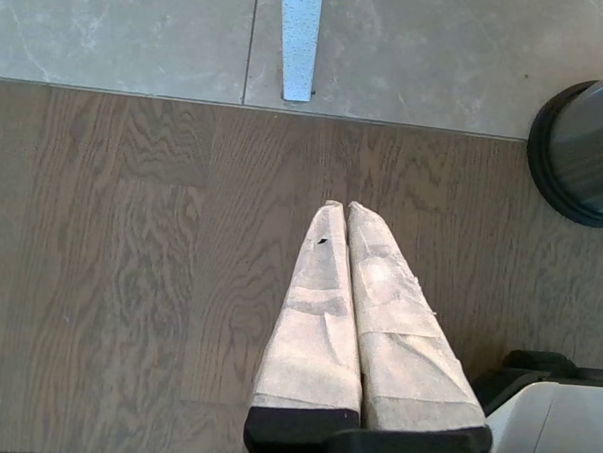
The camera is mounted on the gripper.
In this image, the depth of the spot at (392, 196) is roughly 696mm.
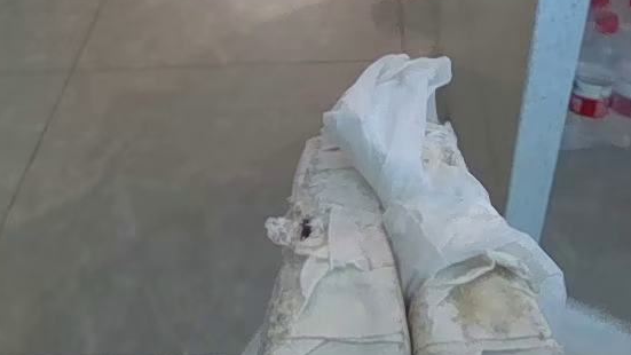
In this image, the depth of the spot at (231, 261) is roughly 1020mm.
